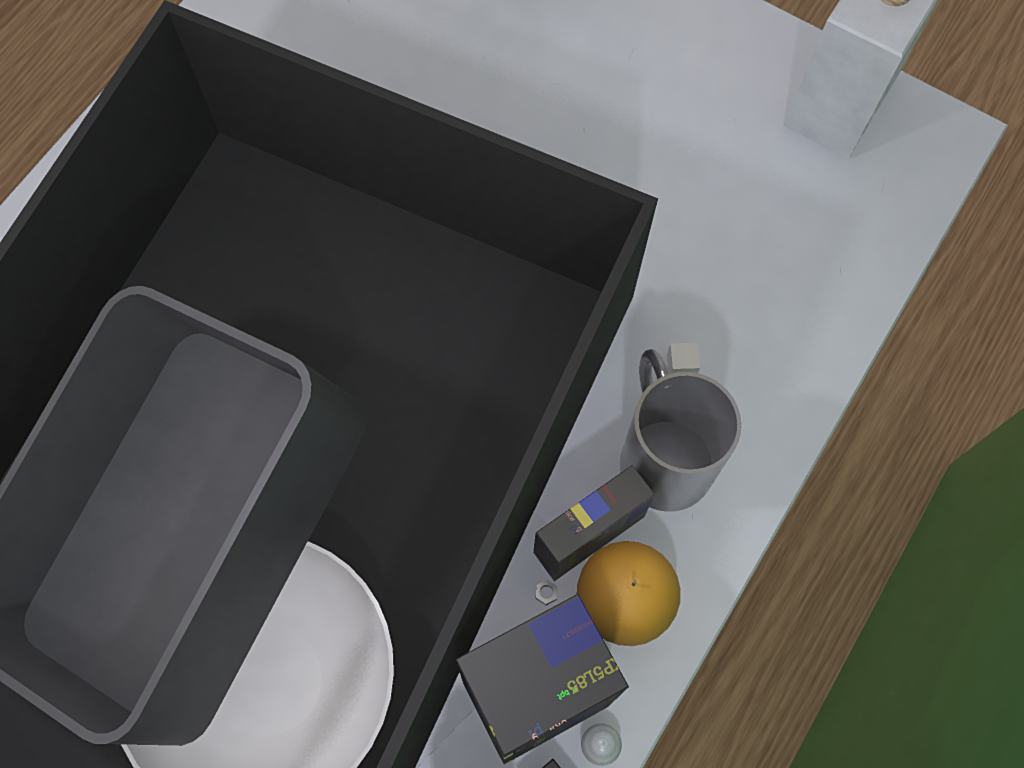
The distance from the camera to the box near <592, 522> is 84 cm.
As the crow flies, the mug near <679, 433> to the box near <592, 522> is 14 cm.
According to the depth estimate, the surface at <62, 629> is 83 cm from the camera.
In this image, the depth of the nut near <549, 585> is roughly 89 cm.
